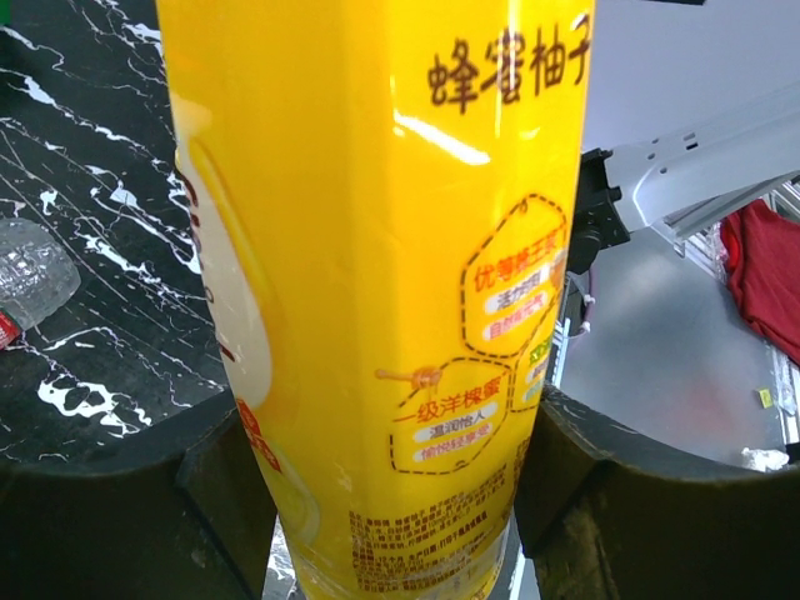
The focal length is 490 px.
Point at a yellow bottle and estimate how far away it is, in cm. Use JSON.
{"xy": [379, 153], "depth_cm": 5.4}
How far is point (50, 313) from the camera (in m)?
0.295
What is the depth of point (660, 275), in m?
0.694
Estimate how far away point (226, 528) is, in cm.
8.7
